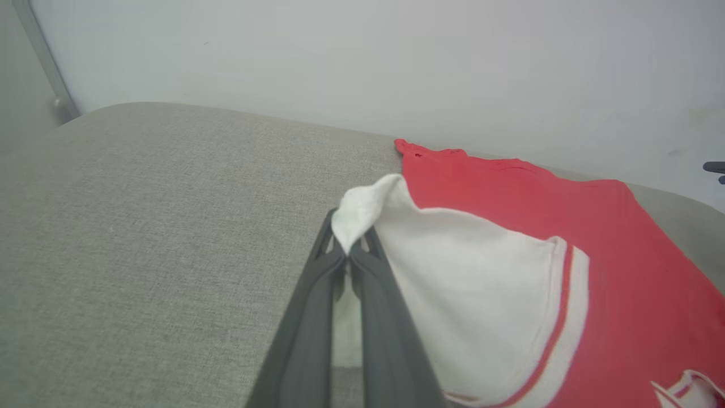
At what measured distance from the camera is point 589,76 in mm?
521

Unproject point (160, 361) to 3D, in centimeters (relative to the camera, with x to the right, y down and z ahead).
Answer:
(-11.5, 9.6, 15.3)

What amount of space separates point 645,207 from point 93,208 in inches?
26.70

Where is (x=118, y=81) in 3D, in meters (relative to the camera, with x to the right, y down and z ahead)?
(-0.511, -0.239, 0.562)

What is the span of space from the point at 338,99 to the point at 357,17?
15.1 cm

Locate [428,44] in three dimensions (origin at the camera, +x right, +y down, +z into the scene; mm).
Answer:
(124, -275, 502)

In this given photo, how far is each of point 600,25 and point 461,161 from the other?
395 mm

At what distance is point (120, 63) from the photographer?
538 millimetres

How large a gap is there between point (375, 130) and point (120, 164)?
447 mm

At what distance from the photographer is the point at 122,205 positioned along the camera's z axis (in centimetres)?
23.1

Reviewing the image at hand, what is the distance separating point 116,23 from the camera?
1.618 feet

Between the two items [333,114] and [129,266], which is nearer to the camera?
[129,266]

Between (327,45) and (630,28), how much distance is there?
55.3 cm

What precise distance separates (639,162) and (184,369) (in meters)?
0.922

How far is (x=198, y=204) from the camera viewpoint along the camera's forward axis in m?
0.245

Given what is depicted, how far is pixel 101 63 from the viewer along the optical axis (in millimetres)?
540

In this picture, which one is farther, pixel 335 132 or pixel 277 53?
pixel 277 53

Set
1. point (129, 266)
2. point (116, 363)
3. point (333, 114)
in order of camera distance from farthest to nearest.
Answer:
point (333, 114) > point (129, 266) > point (116, 363)

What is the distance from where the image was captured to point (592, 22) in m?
0.466

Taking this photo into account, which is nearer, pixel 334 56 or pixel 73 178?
pixel 73 178

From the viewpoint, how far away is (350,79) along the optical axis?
21.46 inches

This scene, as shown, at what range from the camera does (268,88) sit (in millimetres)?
561

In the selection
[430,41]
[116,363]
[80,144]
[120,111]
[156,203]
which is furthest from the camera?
[430,41]
